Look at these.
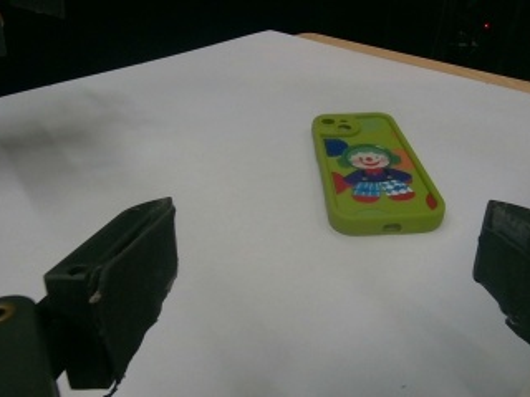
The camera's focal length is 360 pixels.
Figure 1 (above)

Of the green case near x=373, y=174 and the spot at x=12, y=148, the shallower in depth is the green case near x=373, y=174.
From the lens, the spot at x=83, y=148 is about 14 inches away.
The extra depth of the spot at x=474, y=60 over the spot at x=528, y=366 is 59 inches.
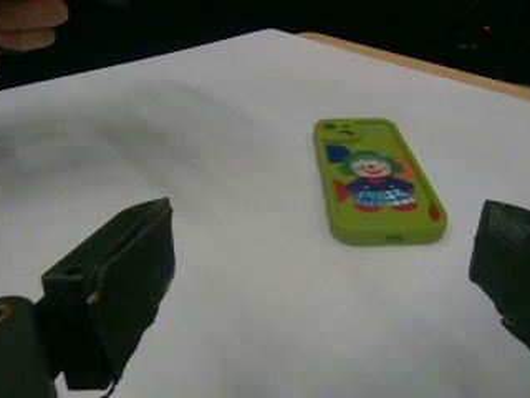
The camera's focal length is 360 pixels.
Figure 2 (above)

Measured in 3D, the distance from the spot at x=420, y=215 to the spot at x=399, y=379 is 4 inches.
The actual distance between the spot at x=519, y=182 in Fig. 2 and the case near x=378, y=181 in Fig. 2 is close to 4 inches.
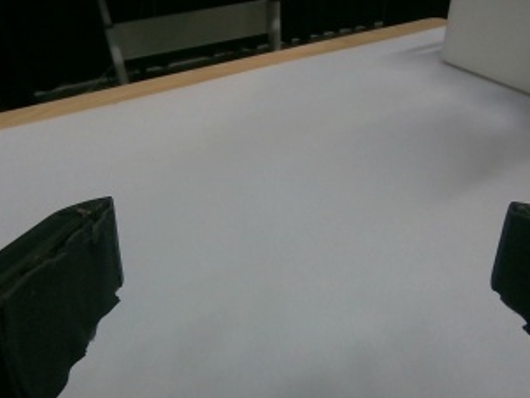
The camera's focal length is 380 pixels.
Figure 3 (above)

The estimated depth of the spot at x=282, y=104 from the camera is 15 inches.
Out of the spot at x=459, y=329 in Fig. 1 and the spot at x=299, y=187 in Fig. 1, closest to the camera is the spot at x=459, y=329 in Fig. 1.
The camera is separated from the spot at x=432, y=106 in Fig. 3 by 15 inches.
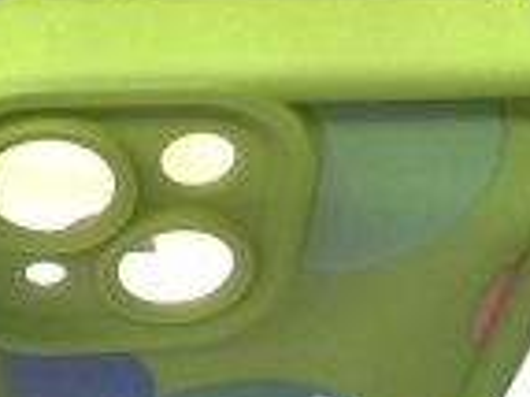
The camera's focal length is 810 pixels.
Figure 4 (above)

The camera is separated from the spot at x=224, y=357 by 4 inches.
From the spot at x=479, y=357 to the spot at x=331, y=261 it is 1 inch.
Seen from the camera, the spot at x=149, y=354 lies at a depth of 4 inches.
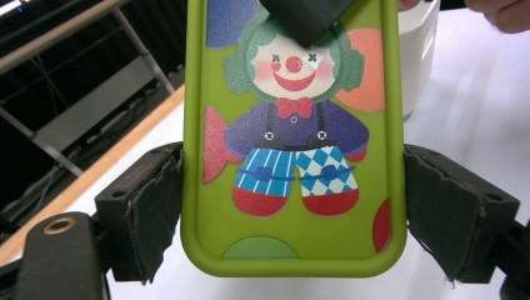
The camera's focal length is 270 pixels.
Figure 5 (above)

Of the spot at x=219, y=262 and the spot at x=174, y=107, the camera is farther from the spot at x=174, y=107.
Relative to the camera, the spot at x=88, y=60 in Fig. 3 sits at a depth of 66 inches.
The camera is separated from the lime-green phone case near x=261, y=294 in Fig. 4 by 3 inches.
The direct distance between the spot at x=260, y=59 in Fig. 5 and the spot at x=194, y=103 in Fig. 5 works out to 1 inch.
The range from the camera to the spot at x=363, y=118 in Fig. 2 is 14 inches.
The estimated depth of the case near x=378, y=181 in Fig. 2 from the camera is 10 inches.
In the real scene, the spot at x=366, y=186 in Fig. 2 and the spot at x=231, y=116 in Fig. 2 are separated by 7 inches, point to point.
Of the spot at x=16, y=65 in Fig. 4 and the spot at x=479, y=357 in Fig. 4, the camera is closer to the spot at x=16, y=65 in Fig. 4.
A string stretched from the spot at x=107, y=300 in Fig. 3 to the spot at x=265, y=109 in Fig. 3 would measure 12 inches.
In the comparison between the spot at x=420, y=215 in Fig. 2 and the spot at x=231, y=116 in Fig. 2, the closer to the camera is the spot at x=420, y=215 in Fig. 2.
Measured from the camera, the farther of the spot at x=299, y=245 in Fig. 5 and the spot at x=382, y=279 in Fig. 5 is the spot at x=382, y=279 in Fig. 5.
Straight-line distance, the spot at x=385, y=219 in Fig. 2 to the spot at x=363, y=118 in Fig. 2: 7 inches.
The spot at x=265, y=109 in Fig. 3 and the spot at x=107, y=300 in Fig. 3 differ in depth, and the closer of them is the spot at x=107, y=300 in Fig. 3.
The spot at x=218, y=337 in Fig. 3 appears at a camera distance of 7 inches.
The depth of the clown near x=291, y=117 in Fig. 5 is 4 inches.
